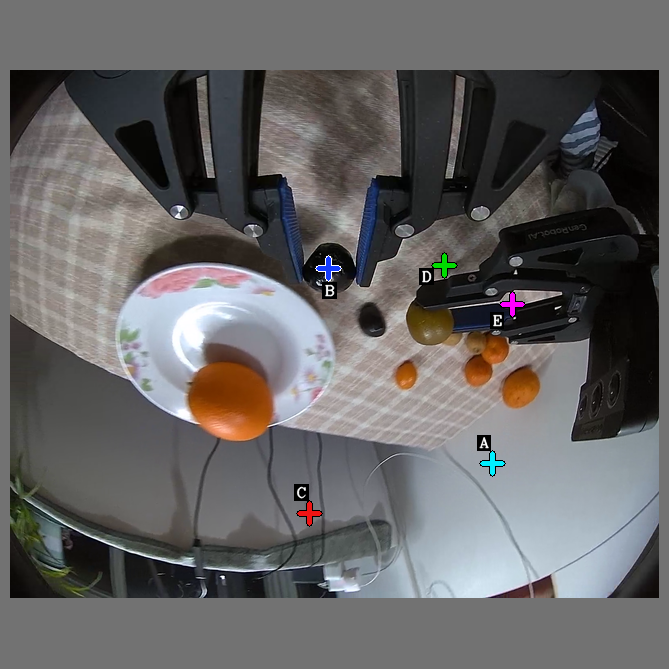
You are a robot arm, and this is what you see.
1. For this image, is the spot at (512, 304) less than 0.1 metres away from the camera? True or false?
False.
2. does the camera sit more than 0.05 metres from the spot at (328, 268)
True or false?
True.
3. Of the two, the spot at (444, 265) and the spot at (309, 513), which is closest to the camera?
The spot at (444, 265).
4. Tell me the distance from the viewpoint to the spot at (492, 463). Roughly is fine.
0.37 metres.
